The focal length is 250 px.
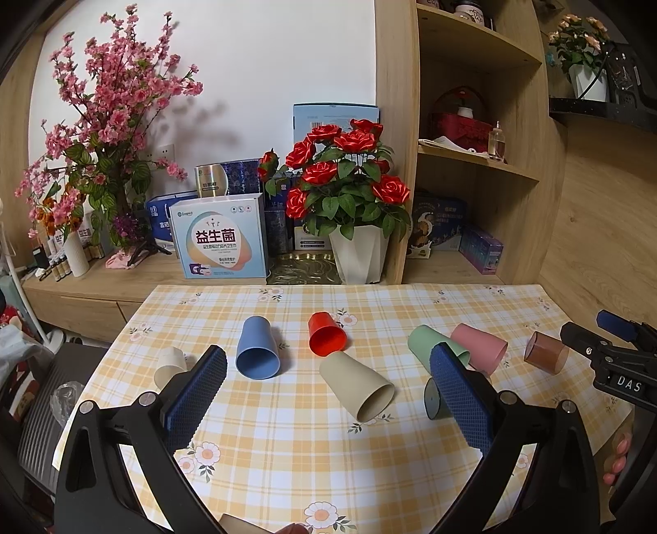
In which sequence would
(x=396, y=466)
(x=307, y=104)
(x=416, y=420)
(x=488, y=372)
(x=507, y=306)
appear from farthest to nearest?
(x=307, y=104)
(x=507, y=306)
(x=488, y=372)
(x=416, y=420)
(x=396, y=466)

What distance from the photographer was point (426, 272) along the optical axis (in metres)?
0.752

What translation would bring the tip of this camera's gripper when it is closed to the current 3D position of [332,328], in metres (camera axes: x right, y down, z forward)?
(0.011, 0.067, 0.327)

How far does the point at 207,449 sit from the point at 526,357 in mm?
589

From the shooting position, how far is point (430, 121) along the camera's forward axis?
668mm

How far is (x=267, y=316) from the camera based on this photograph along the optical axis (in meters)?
0.530

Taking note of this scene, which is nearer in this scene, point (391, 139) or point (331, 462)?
point (331, 462)

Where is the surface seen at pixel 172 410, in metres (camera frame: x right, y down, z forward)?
(-0.050, 0.045, 0.062)

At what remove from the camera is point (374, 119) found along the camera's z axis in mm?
679

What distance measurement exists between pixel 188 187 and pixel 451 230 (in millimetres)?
1028

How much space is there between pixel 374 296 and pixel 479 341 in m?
0.281

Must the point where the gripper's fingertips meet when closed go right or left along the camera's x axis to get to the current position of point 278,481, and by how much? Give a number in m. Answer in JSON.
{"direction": "left", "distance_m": 0.061}

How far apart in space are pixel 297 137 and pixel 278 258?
15.71 inches

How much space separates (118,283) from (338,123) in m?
0.934

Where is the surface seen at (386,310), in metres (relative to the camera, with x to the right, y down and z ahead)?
(0.133, 0.084, 0.551)

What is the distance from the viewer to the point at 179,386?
74 millimetres

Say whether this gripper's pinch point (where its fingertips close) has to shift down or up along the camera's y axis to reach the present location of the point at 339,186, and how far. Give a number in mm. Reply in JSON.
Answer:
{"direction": "up", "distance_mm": 209}

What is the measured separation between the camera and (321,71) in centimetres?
66.2

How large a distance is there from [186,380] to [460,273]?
0.834 metres

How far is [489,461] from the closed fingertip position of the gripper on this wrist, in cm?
10.0

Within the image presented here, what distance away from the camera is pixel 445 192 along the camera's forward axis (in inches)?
33.50

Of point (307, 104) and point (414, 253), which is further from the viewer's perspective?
point (414, 253)

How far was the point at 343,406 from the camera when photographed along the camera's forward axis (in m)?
0.322

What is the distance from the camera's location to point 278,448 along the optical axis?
27.7 centimetres

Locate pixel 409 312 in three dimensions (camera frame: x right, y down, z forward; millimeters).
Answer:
(184, 89, 543)

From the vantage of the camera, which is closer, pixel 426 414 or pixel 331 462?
pixel 331 462

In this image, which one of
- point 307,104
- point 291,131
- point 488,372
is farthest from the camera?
point 291,131
